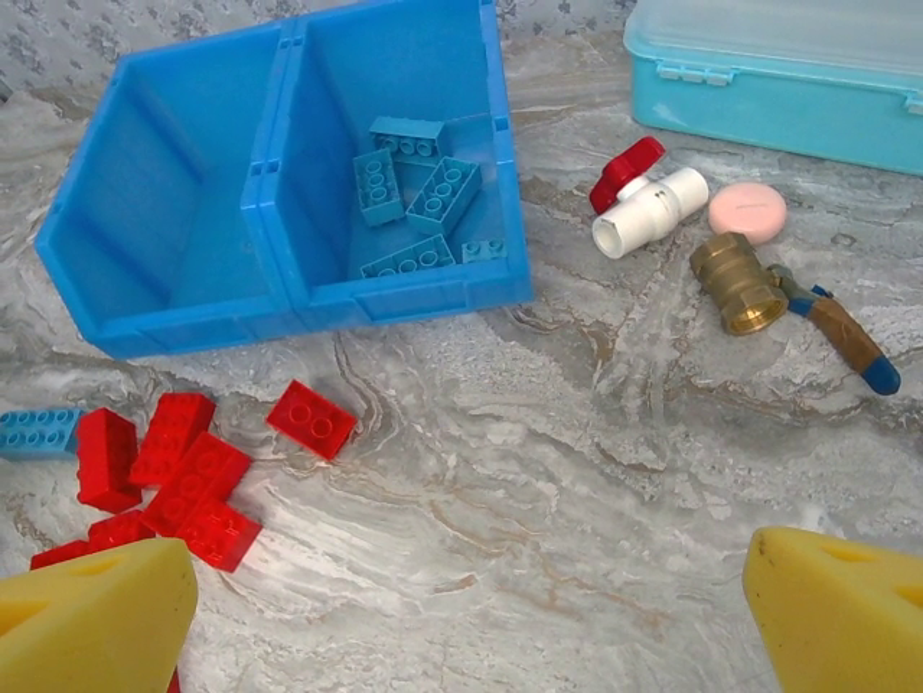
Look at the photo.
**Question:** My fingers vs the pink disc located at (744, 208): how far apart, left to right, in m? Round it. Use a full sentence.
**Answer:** With respect to the gripper tips, the lateral displacement of the pink disc located at (744, 208) is 0.19 metres to the right.

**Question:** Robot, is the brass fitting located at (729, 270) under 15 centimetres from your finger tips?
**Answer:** no

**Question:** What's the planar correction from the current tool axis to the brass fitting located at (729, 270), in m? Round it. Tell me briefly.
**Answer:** You'd move 0.16 metres to the right and 0.03 metres down.

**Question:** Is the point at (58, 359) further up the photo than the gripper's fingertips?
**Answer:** Yes.

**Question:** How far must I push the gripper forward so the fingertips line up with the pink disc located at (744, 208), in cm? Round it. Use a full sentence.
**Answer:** The remaining forward travel before the fingers are even with the pink disc located at (744, 208) is 31 centimetres.

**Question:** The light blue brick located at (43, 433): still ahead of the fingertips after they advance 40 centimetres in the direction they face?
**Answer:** no

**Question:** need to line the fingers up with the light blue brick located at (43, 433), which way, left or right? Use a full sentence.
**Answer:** To grasp the light blue brick located at (43, 433), the jaws have to slide left.

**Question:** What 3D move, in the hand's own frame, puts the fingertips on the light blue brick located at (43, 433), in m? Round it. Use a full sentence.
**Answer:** You'd move 0.29 metres to the left, 0.15 metres down and 0.26 metres forward.

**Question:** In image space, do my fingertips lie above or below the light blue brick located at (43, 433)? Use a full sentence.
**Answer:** In the image, the fingertips are below the light blue brick located at (43, 433).

